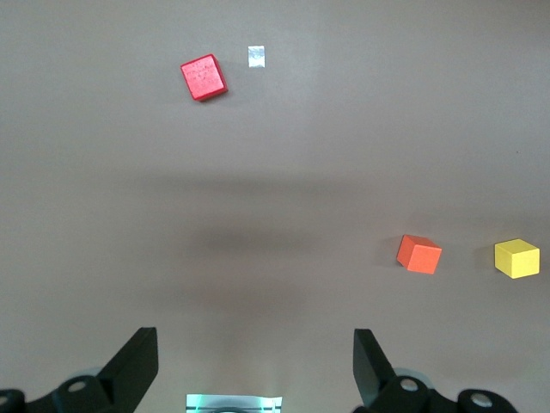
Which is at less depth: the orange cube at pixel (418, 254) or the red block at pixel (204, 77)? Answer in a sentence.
Depth-wise, of the orange cube at pixel (418, 254) and the red block at pixel (204, 77), the nearer is the red block.

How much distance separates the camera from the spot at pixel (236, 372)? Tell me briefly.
The depth of the spot at pixel (236, 372) is 66 cm.

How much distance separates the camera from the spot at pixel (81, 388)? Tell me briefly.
The spot at pixel (81, 388) sits 10 cm from the camera.

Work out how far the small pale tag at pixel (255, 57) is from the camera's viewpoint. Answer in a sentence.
In camera coordinates, the small pale tag at pixel (255, 57) has a depth of 50 cm.

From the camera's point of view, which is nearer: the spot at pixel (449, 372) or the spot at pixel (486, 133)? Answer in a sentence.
Measured from the camera, the closer of the spot at pixel (449, 372) and the spot at pixel (486, 133) is the spot at pixel (486, 133).

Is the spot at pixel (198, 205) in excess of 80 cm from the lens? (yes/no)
no

